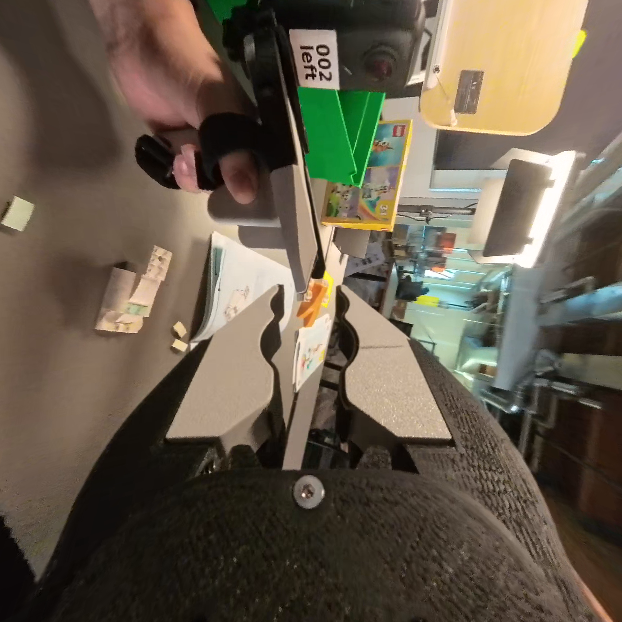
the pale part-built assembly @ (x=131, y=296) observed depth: 19.9cm.
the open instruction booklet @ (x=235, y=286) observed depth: 30.4cm.
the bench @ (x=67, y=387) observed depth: 18.7cm.
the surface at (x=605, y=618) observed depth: 233.2cm.
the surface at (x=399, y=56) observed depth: 16.2cm.
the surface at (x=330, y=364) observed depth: 281.9cm.
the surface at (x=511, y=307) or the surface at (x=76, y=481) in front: The surface at (x=76, y=481).
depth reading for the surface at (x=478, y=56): 46.3cm.
